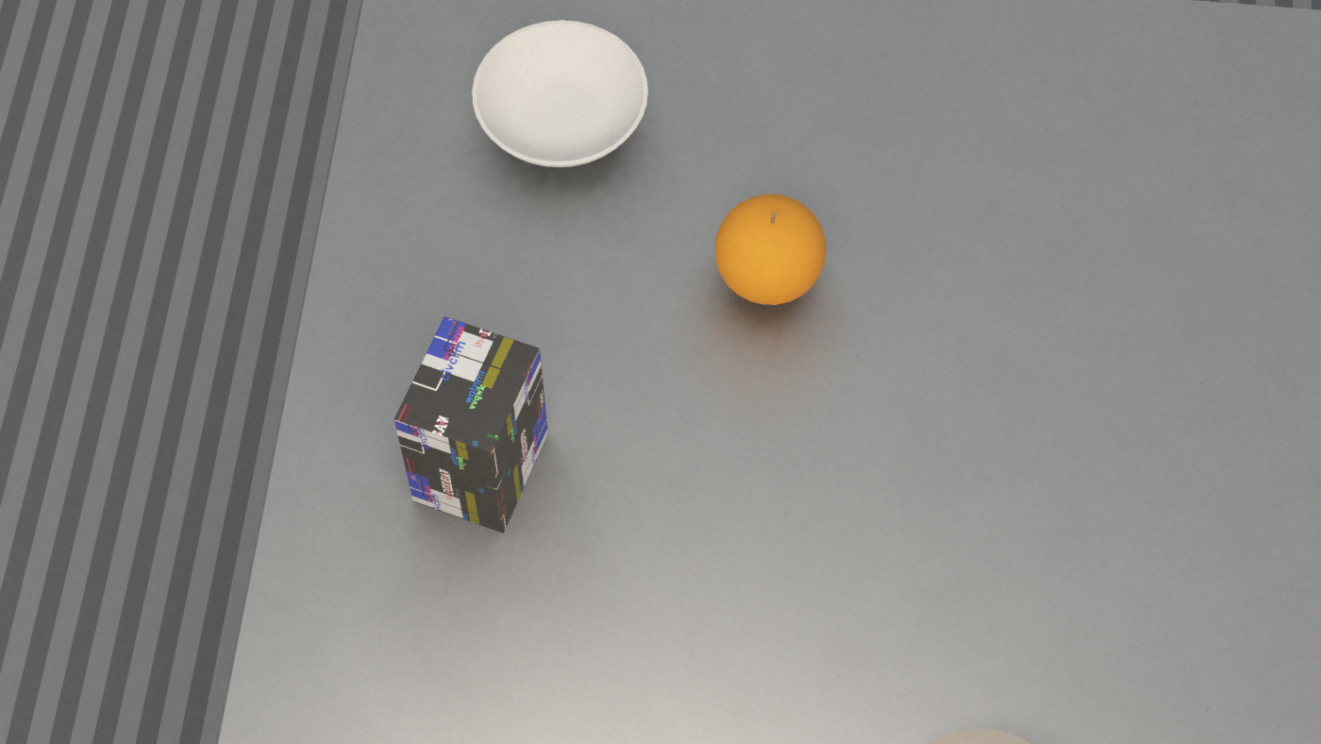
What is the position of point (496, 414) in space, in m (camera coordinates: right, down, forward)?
(-0.098, 0.025, 1.354)

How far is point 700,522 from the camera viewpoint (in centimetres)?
145.1

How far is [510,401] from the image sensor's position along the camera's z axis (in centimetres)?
135.8

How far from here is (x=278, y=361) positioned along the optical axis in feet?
7.33

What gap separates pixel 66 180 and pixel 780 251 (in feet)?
3.65

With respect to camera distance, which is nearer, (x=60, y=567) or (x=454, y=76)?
(x=454, y=76)

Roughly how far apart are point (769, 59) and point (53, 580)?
92.3cm

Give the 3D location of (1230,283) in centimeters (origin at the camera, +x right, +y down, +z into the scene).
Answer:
(38.9, -6.0, 153.4)

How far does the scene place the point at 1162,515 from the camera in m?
1.45

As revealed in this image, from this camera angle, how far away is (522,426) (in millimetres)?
1399

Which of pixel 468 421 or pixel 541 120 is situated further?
pixel 541 120

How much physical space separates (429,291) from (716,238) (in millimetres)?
199

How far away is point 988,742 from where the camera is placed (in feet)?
4.37

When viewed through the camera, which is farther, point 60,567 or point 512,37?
point 60,567

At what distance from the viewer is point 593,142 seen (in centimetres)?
158.4

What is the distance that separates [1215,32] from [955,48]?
190mm

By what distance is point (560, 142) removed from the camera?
158.4 centimetres

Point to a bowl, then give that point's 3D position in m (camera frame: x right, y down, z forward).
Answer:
[560, 93], at (-0.072, -0.199, 1.604)
